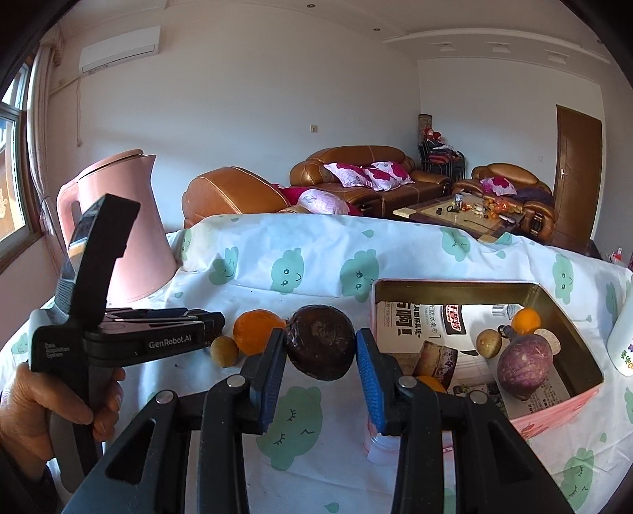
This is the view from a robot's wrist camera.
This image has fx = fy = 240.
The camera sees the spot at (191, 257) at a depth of 356 millimeters.
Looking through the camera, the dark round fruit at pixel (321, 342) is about 110 millimeters away.
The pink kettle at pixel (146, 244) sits 291 millimeters from the camera.
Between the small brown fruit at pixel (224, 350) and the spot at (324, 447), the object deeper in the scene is the small brown fruit at pixel (224, 350).
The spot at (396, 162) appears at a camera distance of 2953 millimeters.
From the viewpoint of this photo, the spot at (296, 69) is 2048 millimeters away.
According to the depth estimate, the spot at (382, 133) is 3179 millimeters from the camera.
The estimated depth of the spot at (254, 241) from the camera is 323 millimeters.
